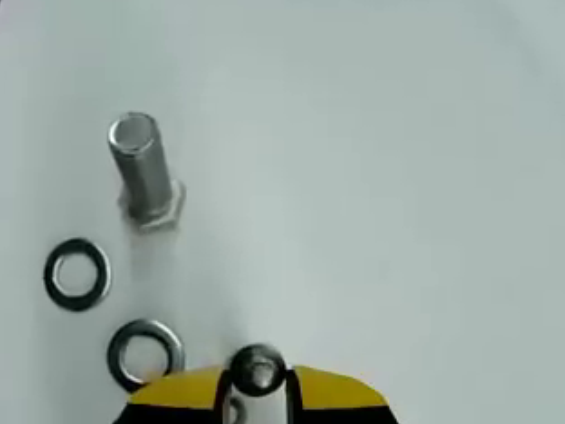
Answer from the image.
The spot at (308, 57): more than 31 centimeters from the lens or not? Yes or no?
No.
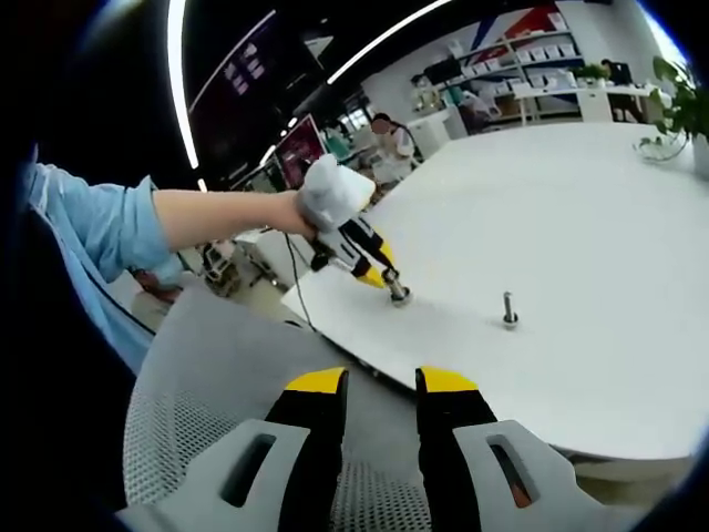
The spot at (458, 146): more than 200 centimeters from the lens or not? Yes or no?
No.
